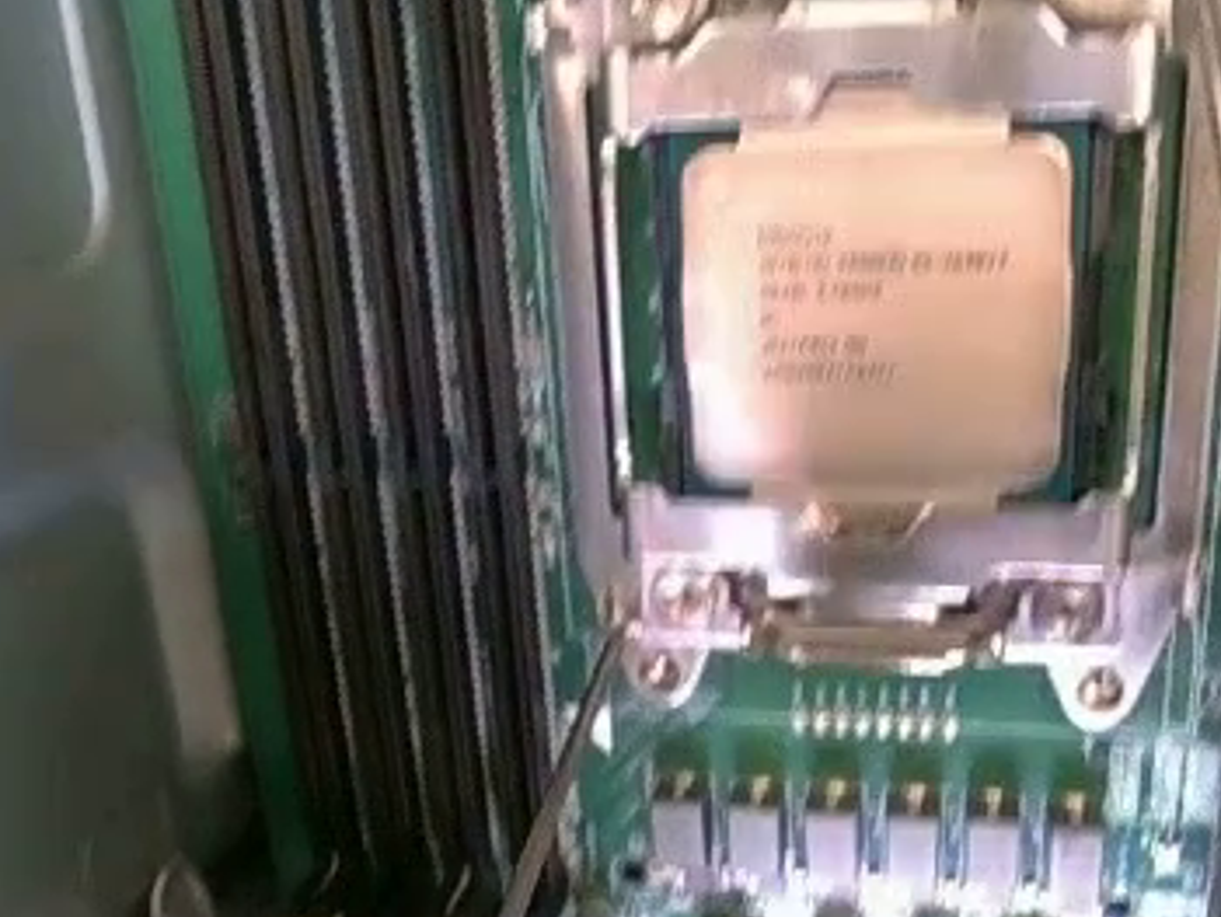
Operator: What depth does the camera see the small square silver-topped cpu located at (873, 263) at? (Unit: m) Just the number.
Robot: 0.153
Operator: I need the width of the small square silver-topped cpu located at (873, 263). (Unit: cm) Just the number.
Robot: 4.3
